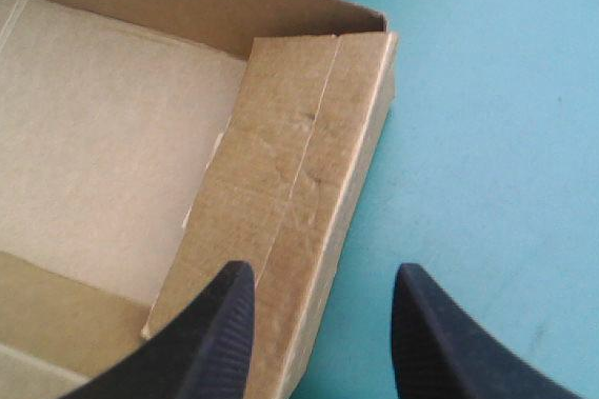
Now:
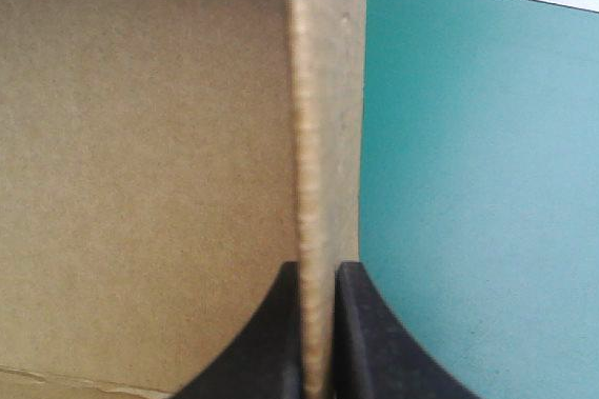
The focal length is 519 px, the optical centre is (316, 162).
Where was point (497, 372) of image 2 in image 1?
[417, 223]
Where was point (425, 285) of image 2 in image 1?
hidden
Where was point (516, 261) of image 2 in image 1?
[446, 104]
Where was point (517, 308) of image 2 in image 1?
[443, 156]
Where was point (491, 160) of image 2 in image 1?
out of view
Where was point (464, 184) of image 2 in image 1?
[394, 15]
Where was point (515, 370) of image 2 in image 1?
[436, 221]
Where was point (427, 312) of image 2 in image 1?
hidden
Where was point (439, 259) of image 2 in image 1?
hidden
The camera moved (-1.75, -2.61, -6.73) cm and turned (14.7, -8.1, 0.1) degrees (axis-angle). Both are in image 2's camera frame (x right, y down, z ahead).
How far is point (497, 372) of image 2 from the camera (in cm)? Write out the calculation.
In image 1: (417, 223)
Lens distortion: small
Corrected for the turn = (417, 223) rotated by (-14.7, 8.1, -0.1) degrees = (506, 371)
Parallax in x = 506 - 497 = 9 px, too small to triangulate
Depth by eye ≈ 36.0 cm
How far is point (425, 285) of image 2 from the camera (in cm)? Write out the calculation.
In image 1: hidden, so can't triangulate
Depth by eye ≈ 39.4 cm
